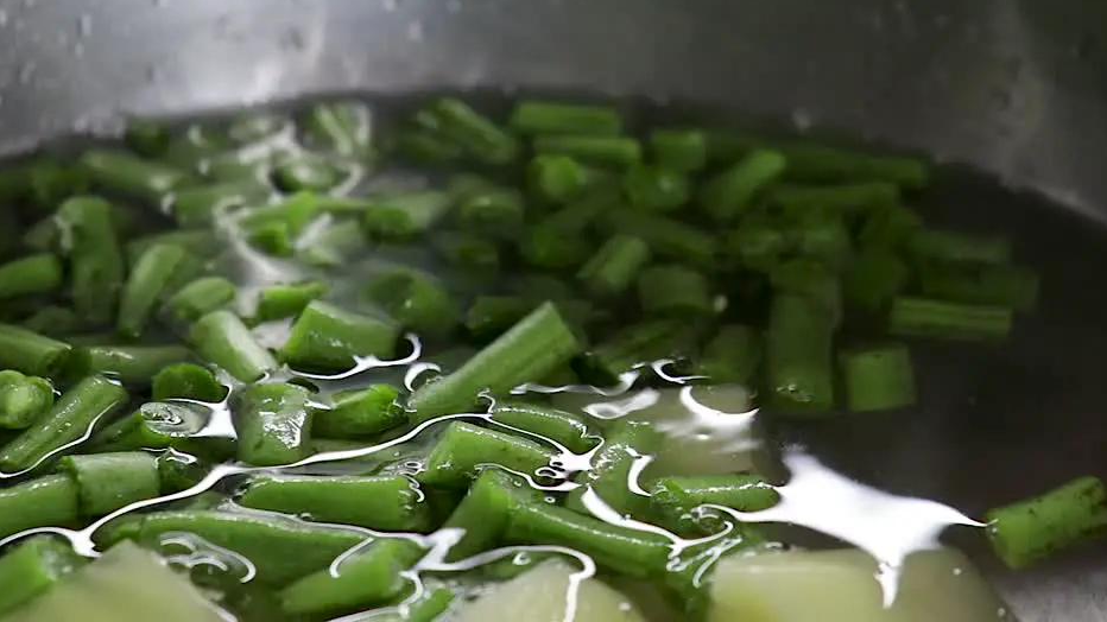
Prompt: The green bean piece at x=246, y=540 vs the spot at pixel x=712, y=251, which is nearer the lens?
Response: the green bean piece at x=246, y=540

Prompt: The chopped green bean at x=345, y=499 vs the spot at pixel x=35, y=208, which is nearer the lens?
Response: the chopped green bean at x=345, y=499

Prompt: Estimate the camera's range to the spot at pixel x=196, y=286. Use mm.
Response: 397 millimeters

